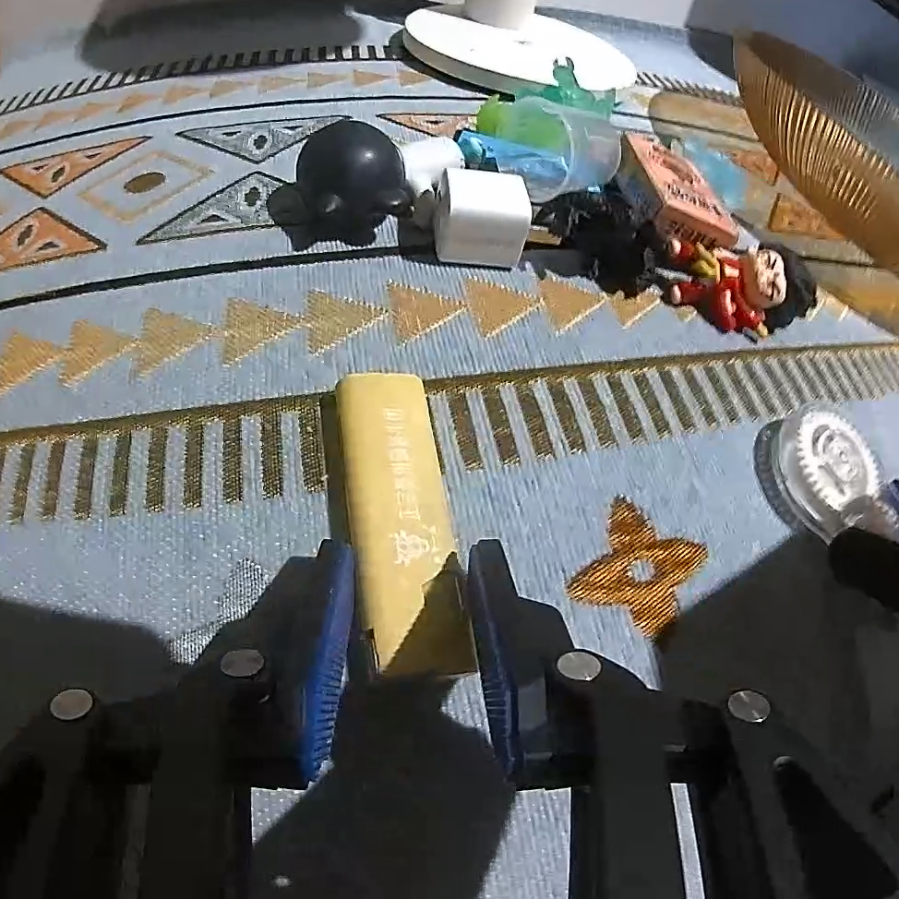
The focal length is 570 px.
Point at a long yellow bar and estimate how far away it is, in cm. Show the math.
Location: (397, 497)
Endpoints: (346, 535), (451, 516)
Size in pixels = sqrt((451 - 346)^2 + (535 - 516)^2) = 107 px
Actual size: about 2.4 cm
Depth = focal length * actual size / size in pixels = 570 * 2.4 / 107 = 12.8 cm
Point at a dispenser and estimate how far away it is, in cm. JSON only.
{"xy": [824, 474], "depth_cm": 14.6}
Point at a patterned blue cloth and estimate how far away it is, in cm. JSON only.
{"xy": [63, 534], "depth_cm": 12.5}
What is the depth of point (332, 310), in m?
0.176
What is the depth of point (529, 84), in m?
0.267
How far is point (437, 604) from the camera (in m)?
0.116
